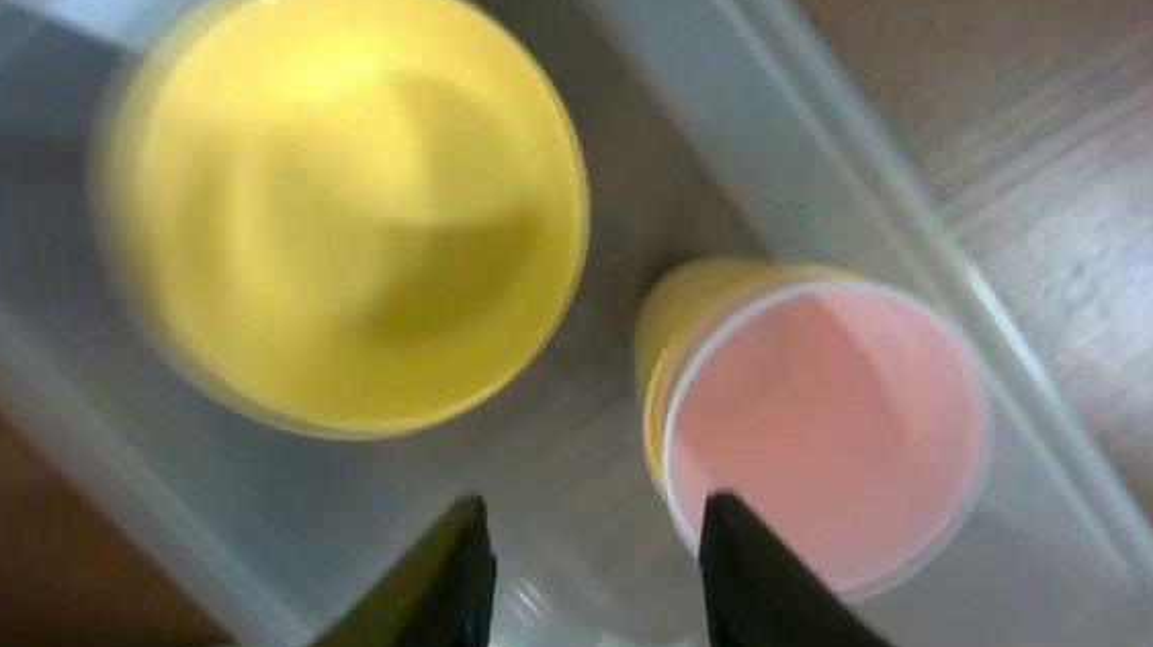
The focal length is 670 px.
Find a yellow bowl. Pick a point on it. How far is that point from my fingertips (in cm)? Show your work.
Where the fingertips would meet: pixel (598, 528), depth: about 9.5 cm
Yellow bowl: pixel (340, 189), depth: about 21.7 cm
Ahead = object depth - fingertip depth = 21.7 - 9.5 = 12.2 cm
Right of the fingertips: about -8.5 cm
Down from the fingertips: about -6.8 cm
Straight-line distance = sqrt(ahead^2 + right^2 + down^2) = sqrt(12.2^2 + (-8.5)^2 + (-6.8)^2) = 16.4 cm
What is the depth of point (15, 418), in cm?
24.7
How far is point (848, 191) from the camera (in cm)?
25.1
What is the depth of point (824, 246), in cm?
25.4
